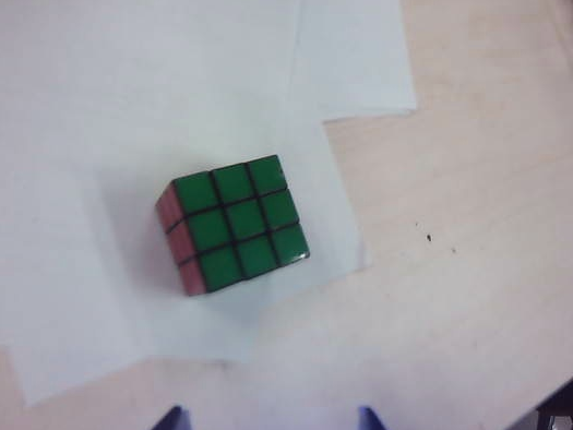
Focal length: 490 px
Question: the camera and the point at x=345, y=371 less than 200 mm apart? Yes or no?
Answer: No

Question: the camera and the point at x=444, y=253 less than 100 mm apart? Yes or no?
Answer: No

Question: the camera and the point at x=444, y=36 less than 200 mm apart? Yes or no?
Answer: No

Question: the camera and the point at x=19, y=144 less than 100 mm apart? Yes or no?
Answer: No

